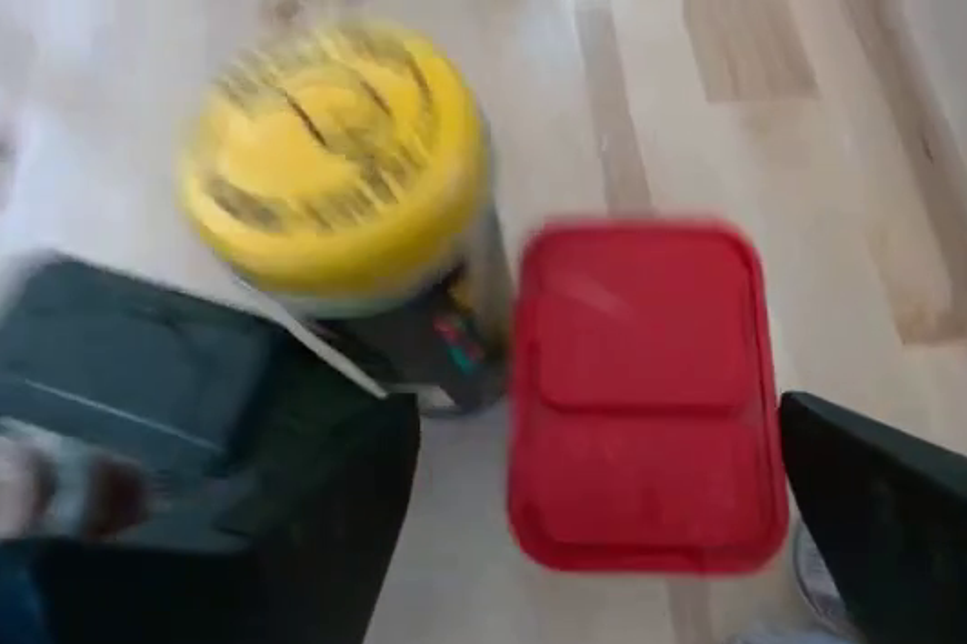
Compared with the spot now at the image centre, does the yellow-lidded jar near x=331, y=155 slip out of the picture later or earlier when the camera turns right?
earlier
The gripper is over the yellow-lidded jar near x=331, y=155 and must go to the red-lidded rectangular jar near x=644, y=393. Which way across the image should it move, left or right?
right
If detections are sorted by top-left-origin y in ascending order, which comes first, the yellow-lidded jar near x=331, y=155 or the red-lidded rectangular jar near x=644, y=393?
the yellow-lidded jar
